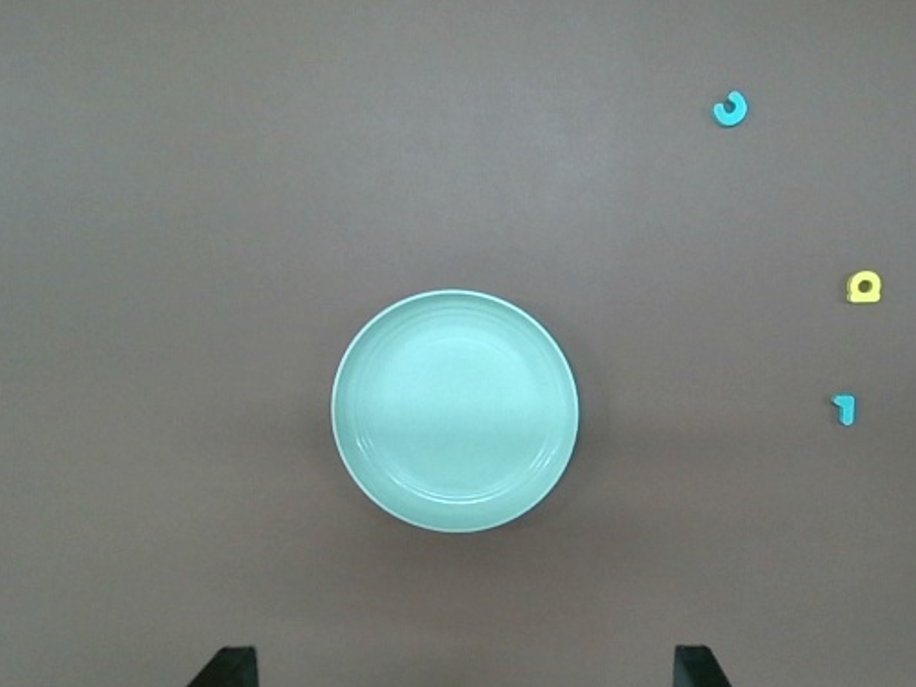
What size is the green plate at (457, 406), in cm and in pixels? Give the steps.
Real size ≈ 19.7 cm
Opposite edges: (331, 410), (577, 410)
Size in pixels = 577 - 331 = 246 px
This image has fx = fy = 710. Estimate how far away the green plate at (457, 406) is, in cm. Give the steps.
Depth = focal length * real size / size in pixels = 710 * 19.7 / 246 = 56.9 cm
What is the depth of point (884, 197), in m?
0.553
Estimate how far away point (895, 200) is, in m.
0.553
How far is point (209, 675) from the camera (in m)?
0.133
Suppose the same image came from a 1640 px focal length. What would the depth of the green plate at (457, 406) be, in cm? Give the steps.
Depth = focal length * real size / size in pixels = 1640 * 19.7 / 246 = 131.3 cm
